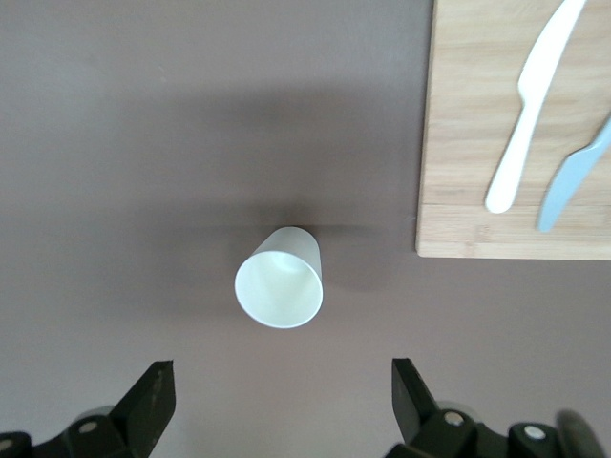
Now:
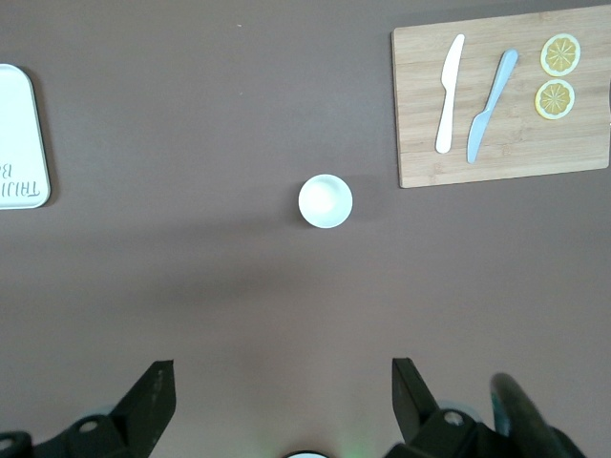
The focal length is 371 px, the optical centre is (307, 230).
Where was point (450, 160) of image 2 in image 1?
[507, 223]
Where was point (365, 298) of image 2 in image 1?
[344, 387]
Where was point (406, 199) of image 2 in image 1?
[421, 272]
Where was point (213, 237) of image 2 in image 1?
[134, 287]
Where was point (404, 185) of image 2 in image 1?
[421, 253]
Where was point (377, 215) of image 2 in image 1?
[373, 286]
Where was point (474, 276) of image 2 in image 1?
[511, 383]
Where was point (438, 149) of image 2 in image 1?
[489, 205]
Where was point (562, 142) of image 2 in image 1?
out of view
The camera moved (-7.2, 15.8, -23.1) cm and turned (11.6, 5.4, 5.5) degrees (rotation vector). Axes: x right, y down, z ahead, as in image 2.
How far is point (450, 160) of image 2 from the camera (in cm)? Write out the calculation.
Match in image 1: (507, 223)
Lens distortion: small
Without the rotation = (507, 223) rotated by (-11.6, -5.4, -5.5) degrees = (468, 280)
Disparity in y = 280 - 160 = 120 px
Pixels from centre = 280 - 230 = 50 px
Depth = (focal length · move down - pixels from centre · move ahead) / disparity = (371 · 15.8 - 50 · (-23.1)) / 120 = (5861.8 - (-1155)) / 120 = 7016.8 / 120 = 58.5 cm
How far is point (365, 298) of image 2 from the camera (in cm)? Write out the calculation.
Match in image 1: (344, 387)
Lens distortion: small
Without the rotation = (344, 387) rotated by (-11.6, -5.4, -5.5) degrees = (331, 480)
Disparity in y = 480 - 298 = 182 px
Pixels from centre = 480 - 230 = 250 px
Depth = (focal length · move down - pixels from centre · move ahead) / disparity = (371 · 15.8 - 250 · (-23.1)) / 182 = (5861.8 - (-5775)) / 182 = 11636.8 / 182 = 63.9 cm
